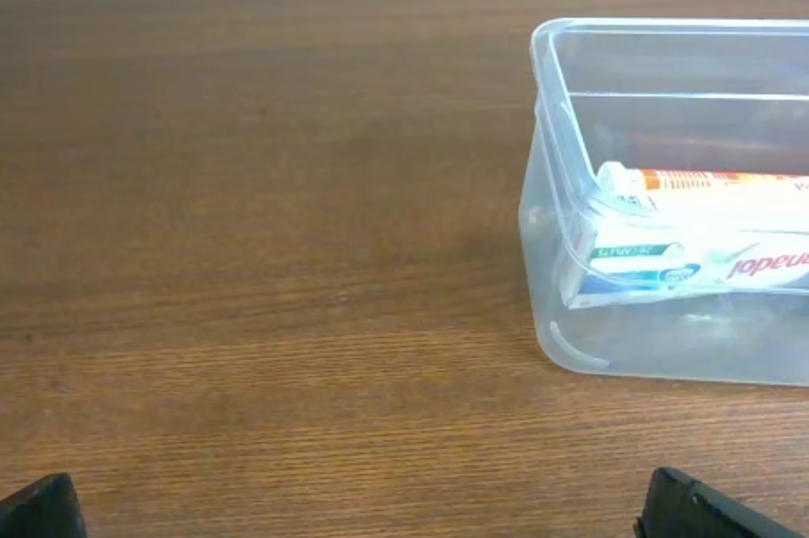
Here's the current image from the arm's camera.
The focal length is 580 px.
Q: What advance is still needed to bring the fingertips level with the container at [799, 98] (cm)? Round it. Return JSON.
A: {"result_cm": 20}
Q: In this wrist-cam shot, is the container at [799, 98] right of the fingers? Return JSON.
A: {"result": true}
